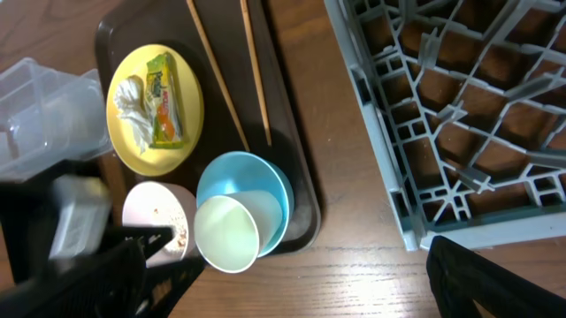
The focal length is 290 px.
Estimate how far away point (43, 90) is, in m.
0.389
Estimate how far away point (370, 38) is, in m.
0.294
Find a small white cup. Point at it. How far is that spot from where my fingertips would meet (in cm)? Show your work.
Where the fingertips would meet: at (279, 263), depth ≈ 9.5 cm
Small white cup: at (239, 217), depth ≈ 30.8 cm
Forward = object depth − fingertip depth = 30.8 − 9.5 = 21.3 cm
Right of the fingertips ≈ -4.4 cm
Down from the fingertips ≈ 3.0 cm
Distance = √(forward² + right² + down²) = √(21.3² + (-4.4)² + 3.0²) = 22.0 cm
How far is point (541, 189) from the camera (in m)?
0.236
